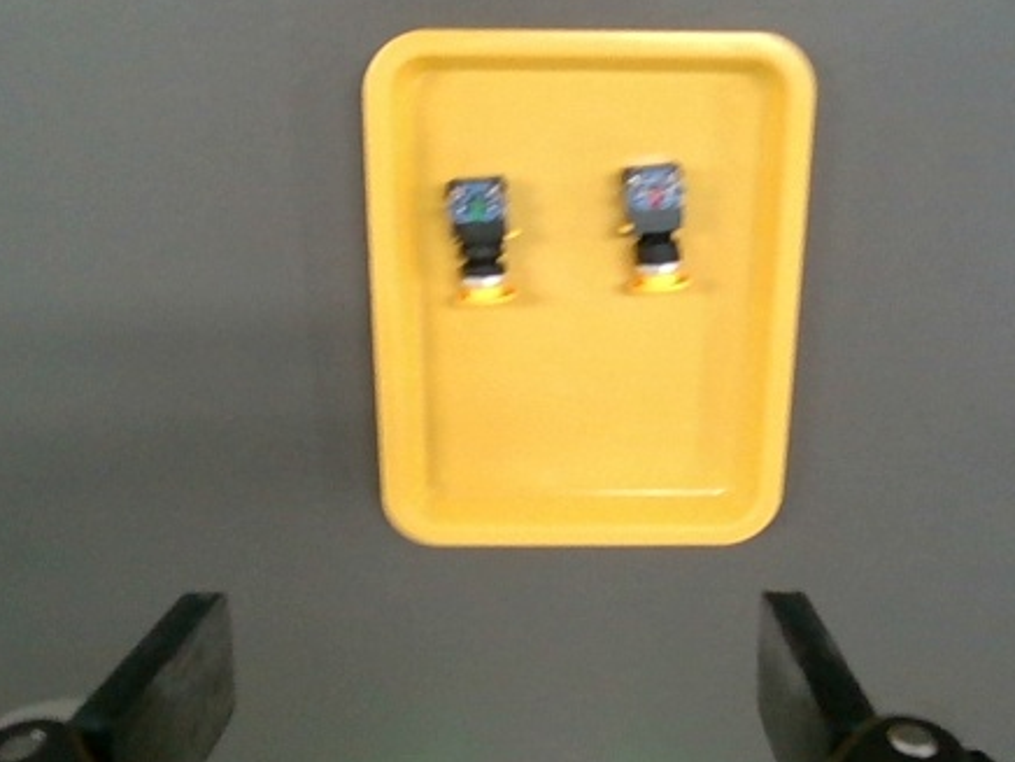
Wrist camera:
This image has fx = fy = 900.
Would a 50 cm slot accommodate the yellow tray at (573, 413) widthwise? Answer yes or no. yes
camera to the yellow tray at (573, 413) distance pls 61.6 cm
